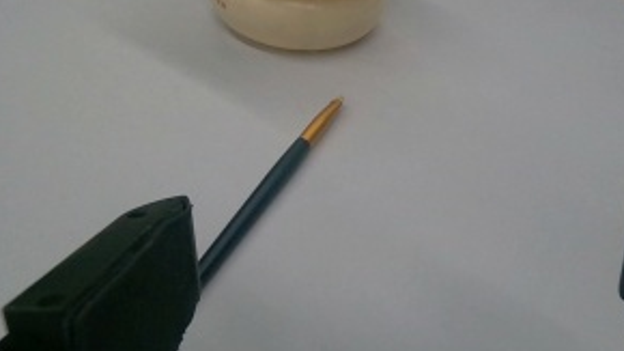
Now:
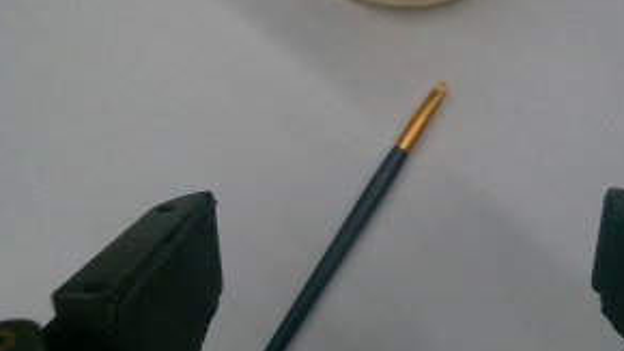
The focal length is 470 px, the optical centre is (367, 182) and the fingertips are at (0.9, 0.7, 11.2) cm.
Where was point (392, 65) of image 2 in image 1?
[294, 88]
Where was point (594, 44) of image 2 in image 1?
[470, 76]
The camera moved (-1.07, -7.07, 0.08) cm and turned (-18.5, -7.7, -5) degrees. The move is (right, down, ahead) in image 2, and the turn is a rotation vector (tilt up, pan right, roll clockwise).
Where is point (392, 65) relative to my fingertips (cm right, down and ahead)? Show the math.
Match in image 1: (294, 88)
Lens distortion: small
With the camera's turn undone = (294, 88) rotated by (18.5, 7.7, 5) degrees = (370, -89)
Shift in y = -89 - 65 = -154 px
Pixels from centre = -89 - 182 = -271 px
Depth = (focal length * move down - pixels from centre * move ahead) / shift = (470 * (-7.07) - (-271) * 0.08) / (-154) = (-3322.9 - (-21.68)) / (-154) = -3301.22 / (-154) = 21.4 cm
Right of the camera = (x - centre x) * depth / focal length = (392 - 367) * 21.4 / 470 = 1.1 cm
Down from the camera = (y - centre y) * depth / focal length = (65 - 182) * 21.4 / 470 = -5.3 cm
From the fingertips = (right, down, depth) - fingertips = (1.1, -5.3, 21.4) - (0.9, 0.7, 11.2) = (0.2, -6.0, 10.2) cm
Between the fingers? no
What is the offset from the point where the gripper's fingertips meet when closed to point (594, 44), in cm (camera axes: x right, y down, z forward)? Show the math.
Match in image 1: (470, 76)
Lens distortion: small
With the camera's turn undone = (470, 76) rotated by (18.5, 7.7, 5) degrees = (577, -97)
Shift in y = -97 - 44 = -141 px
Pixels from centre = -97 - 182 = -279 px
Depth = (focal length * move down - pixels from centre * move ahead) / shift = (470 * (-7.07) - (-279) * 0.08) / (-141) = (-3322.9 - (-22.32)) / (-141) = -3300.58 / (-141) = 23.4 cm
Right of the camera ~ 11.5 cm
Down from the camera ~ -7.0 cm
From the fingertips = (right, down, depth) - fingertips = (11.5, -7.0, 23.4) - (0.9, 0.7, 11.2) = (10.6, -7.7, 12.2) cm
Between the fingers? no
